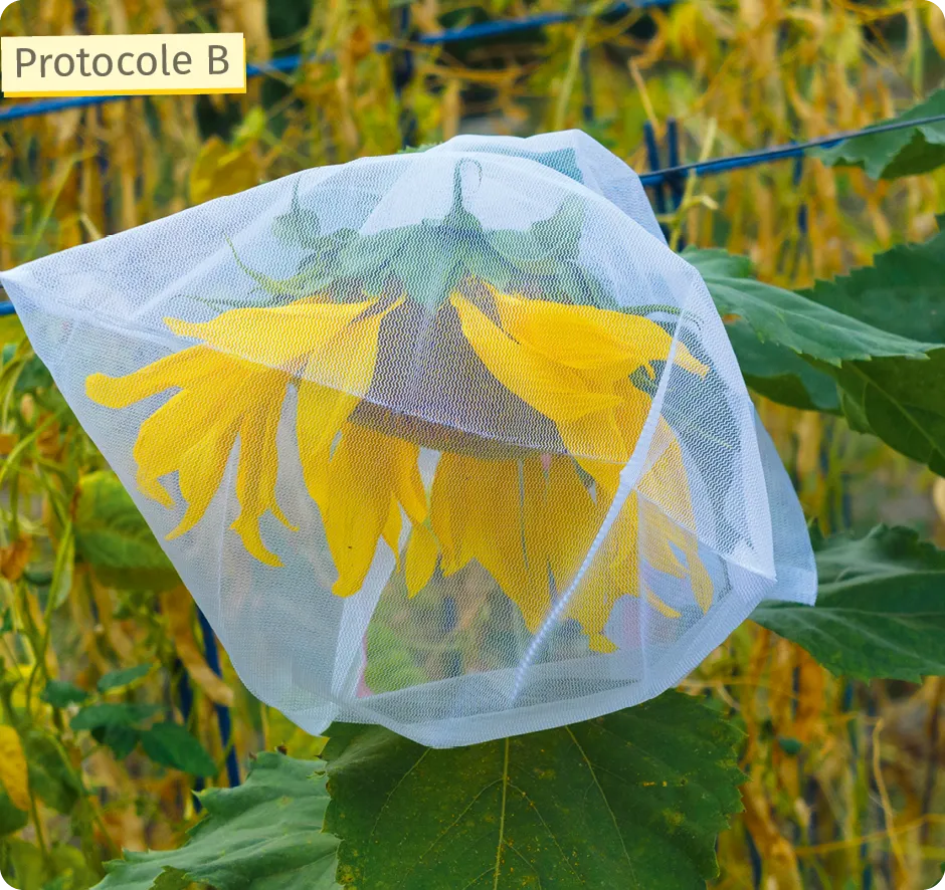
Check whether the width of the sunflower head is under 0.17 meters. True or false? false
distance the yellow flower near (388, 441) and the yellow sunflower petal near (589, 337)
Give it in metres. approximately 0.080 meters
How wide do my fingers need to spread to hold the yellow sunflower petal near (589, 337) in metres? approximately 0.022 meters
What length does the yellow sunflower petal near (589, 337) have in metres? approximately 0.076 meters
